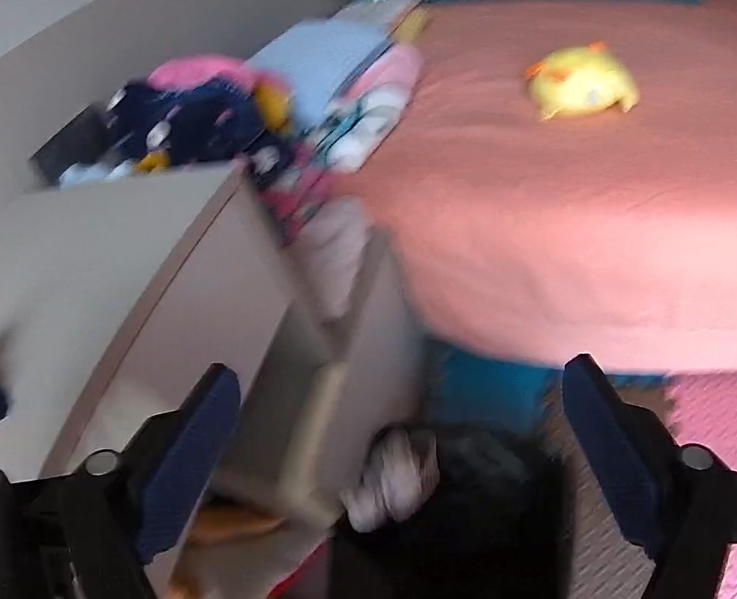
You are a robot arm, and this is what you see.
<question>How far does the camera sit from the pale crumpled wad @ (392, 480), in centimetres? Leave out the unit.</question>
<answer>68</answer>
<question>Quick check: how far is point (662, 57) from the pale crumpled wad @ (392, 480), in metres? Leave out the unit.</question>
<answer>1.16</answer>
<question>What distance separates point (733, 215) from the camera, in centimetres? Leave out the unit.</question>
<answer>56</answer>
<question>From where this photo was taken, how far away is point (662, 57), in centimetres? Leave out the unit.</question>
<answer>88</answer>
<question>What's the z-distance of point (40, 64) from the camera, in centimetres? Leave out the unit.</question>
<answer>56</answer>
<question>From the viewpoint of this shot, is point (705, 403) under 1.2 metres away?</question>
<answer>Yes</answer>
